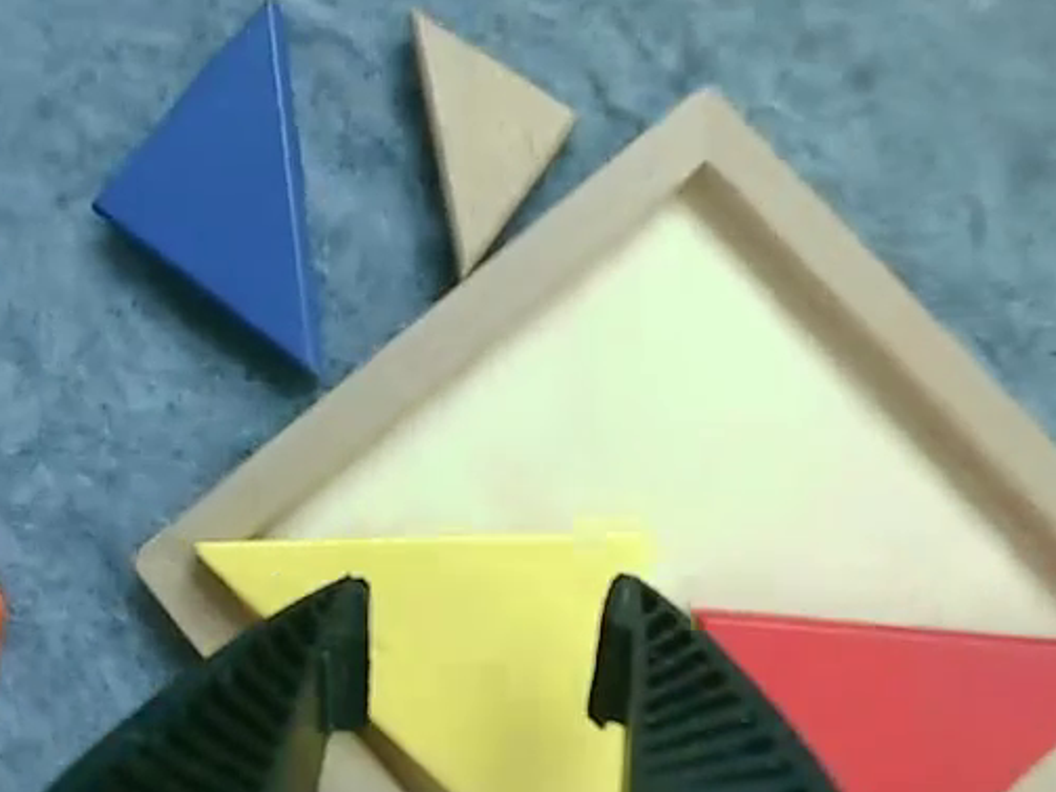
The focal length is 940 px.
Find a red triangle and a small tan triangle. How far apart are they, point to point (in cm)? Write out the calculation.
Red triangle: at (910, 732), depth ≈ 13.9 cm
Small tan triangle: at (479, 124), depth ≈ 15.3 cm
Difference across the image ≈ 11.2 cm
Depth difference = 15.3 − 13.9 = 1.4 cm
Straight-line distance = √(difference across the image² + depth difference²) = √(11.2² + 1.4²) = 11.3 cm
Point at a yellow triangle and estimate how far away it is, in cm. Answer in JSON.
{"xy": [469, 755], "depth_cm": 14.0}
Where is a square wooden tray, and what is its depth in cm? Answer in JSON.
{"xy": [437, 330], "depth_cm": 14.9}
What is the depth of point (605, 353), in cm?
15.3
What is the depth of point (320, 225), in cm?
16.1
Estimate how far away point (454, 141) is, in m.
0.15
